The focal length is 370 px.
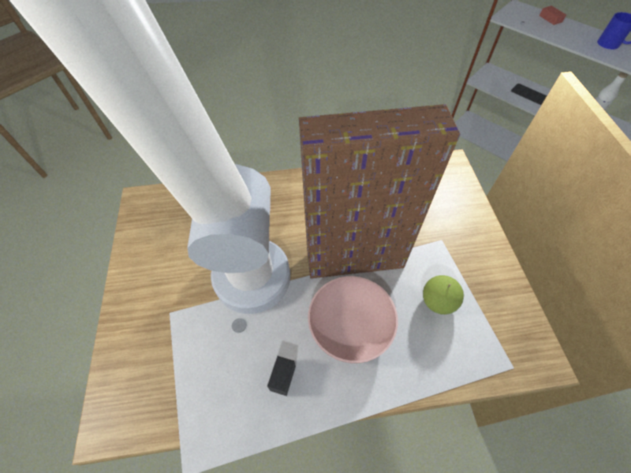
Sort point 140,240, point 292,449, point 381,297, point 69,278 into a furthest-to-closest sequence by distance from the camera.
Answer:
point 69,278, point 292,449, point 140,240, point 381,297

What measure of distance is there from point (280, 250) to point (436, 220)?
0.318 meters

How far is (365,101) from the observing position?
2205mm

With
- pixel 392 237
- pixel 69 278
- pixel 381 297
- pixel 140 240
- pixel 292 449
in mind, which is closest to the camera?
pixel 392 237

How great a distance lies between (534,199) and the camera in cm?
82.8

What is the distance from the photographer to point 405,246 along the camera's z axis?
60.0cm

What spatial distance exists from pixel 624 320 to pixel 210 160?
731 mm

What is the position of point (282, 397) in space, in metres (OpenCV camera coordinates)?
(-0.050, 0.245, 0.555)

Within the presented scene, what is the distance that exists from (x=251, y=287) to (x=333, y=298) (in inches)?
5.52

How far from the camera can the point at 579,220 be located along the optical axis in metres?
0.707

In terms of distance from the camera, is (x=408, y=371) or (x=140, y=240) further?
(x=140, y=240)

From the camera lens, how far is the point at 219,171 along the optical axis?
0.394m

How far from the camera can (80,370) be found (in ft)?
4.537

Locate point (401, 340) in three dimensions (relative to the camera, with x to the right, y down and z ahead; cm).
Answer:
(14.0, 17.0, 60.0)

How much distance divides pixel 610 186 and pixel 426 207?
37.5 centimetres

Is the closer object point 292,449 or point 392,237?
point 392,237

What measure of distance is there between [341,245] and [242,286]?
17.6cm

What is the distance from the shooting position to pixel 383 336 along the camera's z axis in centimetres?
58.7

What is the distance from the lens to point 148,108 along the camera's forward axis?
0.304m

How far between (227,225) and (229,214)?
14 mm

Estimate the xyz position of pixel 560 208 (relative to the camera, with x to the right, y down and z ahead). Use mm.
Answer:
(505, -58, 753)

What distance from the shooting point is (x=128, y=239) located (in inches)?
28.06
